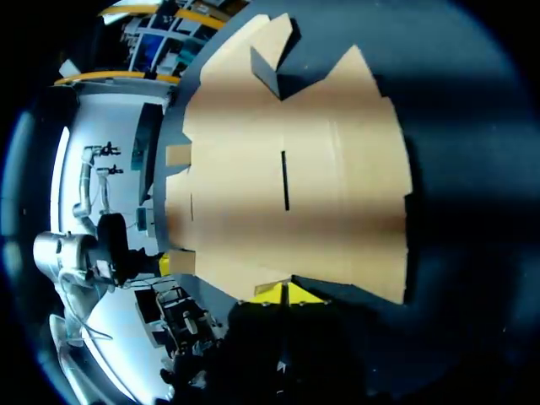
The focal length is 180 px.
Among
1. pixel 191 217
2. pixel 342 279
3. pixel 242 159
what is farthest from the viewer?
pixel 191 217

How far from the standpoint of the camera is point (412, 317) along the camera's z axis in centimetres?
6.9

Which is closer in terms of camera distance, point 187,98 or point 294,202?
point 294,202

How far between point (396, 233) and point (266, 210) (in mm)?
97

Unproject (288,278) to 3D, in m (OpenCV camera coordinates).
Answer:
(0.005, 0.047, 0.128)

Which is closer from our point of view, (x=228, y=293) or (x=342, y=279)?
(x=342, y=279)

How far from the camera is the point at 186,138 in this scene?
0.935 ft

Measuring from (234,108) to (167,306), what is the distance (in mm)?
2621

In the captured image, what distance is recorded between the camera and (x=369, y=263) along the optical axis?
89 millimetres

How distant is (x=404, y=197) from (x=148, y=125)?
4.890 feet

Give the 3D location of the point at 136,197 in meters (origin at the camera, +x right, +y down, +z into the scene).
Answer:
(-2.329, -0.313, 2.097)

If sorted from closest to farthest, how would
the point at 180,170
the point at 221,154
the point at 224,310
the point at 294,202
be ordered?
the point at 294,202
the point at 221,154
the point at 224,310
the point at 180,170

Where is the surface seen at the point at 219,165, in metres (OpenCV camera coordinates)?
(-0.072, -0.059, 0.190)

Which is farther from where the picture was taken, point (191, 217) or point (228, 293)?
point (191, 217)

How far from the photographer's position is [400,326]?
73mm

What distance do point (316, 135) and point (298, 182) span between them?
0.04 metres

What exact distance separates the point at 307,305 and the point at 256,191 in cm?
10.1

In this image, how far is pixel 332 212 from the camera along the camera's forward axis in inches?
4.07

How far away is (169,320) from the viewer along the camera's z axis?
3.788ft

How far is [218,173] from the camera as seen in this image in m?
0.19

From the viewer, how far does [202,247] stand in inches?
9.05

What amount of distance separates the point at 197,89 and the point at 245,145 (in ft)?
0.89

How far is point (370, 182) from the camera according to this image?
0.09 meters
